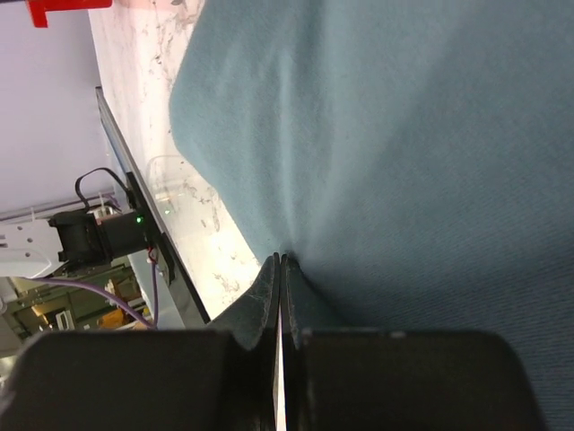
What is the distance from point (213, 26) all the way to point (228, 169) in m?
0.052

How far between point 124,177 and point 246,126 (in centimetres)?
60.4

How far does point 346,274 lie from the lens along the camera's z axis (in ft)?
0.349

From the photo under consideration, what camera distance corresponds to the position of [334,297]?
11.5 centimetres

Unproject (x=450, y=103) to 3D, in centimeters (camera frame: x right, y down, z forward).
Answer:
(3.2, -2.2, 6.8)

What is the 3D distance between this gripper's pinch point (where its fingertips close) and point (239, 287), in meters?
0.149

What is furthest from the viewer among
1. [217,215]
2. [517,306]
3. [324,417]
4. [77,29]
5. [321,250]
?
[77,29]

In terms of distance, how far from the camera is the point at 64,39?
1.896 ft

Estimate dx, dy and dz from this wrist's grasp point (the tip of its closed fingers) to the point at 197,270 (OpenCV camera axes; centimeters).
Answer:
(-9.7, 4.1, 24.7)

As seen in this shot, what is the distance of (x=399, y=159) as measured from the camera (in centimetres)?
8.1

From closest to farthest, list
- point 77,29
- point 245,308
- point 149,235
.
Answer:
1. point 245,308
2. point 149,235
3. point 77,29

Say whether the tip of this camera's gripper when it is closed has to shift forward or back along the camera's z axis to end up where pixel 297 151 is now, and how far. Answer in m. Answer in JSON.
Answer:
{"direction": "back", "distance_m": 0.035}

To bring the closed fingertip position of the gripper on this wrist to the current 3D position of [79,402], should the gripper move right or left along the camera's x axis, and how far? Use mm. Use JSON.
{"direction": "left", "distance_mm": 16}

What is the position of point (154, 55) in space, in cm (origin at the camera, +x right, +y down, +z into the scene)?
(-11.3, -14.0, 30.2)

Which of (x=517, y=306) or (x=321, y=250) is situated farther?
(x=321, y=250)

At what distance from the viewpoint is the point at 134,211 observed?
547 mm

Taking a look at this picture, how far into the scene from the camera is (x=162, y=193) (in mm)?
430

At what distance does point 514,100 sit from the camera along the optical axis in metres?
0.059

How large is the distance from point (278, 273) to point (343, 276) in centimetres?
2.6

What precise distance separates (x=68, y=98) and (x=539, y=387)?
2.588 feet

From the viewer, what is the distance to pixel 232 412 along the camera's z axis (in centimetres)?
4.1

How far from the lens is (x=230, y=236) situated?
10.71 inches

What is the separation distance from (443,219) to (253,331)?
0.156 ft

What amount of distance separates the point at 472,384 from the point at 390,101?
6.5 centimetres

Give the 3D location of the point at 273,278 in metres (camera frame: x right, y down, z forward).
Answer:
(-0.004, 0.021, 0.116)

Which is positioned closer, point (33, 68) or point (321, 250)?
point (321, 250)

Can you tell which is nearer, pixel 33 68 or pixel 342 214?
pixel 342 214
